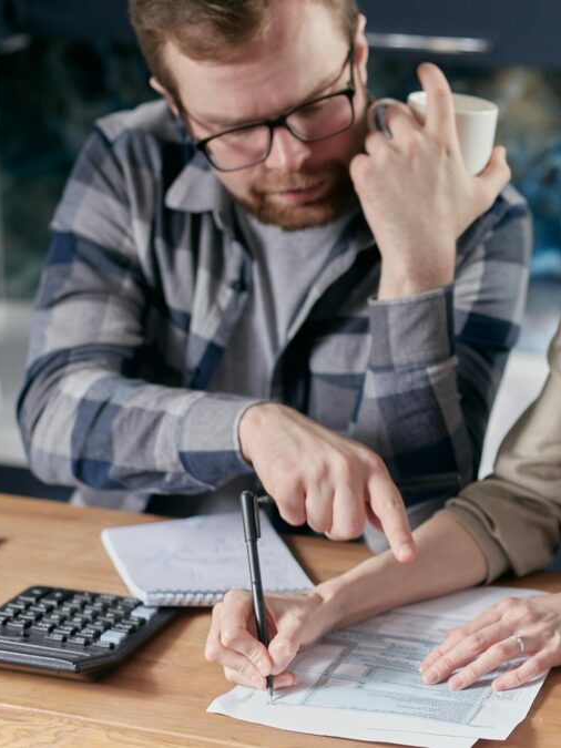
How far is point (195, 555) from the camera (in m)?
1.399
